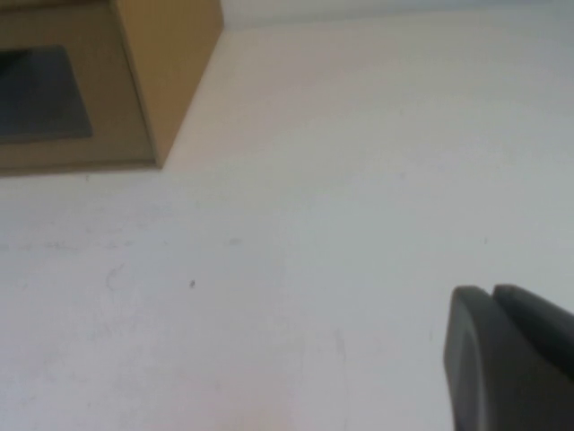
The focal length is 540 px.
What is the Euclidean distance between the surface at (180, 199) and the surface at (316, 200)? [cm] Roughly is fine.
11 centimetres
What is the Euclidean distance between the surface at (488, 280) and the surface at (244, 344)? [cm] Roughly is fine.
15 centimetres
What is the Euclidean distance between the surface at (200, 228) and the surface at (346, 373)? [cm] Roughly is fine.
16 centimetres
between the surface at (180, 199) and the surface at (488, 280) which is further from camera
the surface at (180, 199)
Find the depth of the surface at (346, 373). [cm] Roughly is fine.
28 centimetres
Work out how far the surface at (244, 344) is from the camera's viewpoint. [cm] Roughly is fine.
30 centimetres
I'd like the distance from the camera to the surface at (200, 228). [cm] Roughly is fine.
40 centimetres
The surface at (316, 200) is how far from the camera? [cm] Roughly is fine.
40 centimetres
